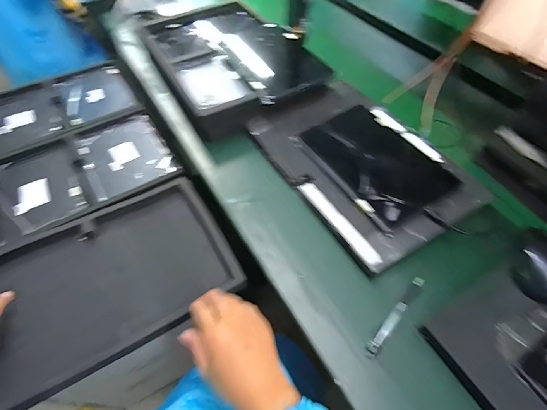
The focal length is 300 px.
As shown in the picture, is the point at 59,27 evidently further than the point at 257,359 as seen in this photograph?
Yes

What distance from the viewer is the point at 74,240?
0.599 m

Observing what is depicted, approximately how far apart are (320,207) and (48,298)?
52.1cm

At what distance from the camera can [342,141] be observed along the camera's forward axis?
54.1 centimetres

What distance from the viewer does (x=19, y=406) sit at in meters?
0.426

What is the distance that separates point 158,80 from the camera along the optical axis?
0.745 metres

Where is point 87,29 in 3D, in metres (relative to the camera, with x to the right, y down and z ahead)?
(-0.625, -0.591, 1.014)

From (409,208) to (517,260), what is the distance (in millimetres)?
160

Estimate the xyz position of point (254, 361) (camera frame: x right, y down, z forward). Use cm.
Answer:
(-2.2, 18.2, 35.1)

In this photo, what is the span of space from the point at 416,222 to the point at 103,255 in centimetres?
58.0

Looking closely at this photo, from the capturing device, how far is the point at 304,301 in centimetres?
43.9

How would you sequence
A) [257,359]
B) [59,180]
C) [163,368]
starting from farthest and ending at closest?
[163,368]
[59,180]
[257,359]

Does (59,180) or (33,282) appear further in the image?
(59,180)

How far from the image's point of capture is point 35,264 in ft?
1.886

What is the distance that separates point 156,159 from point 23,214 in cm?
29.0

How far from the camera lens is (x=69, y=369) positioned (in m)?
0.451

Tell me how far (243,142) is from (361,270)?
0.334 m

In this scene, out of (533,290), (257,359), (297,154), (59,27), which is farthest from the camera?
(59,27)

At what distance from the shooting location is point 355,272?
0.454 meters

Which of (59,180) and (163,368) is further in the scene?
(163,368)

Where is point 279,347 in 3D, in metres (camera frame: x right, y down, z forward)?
(0.011, 0.266, 0.560)

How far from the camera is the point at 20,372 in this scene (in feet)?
1.514

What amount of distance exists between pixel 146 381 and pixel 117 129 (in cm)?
66.9
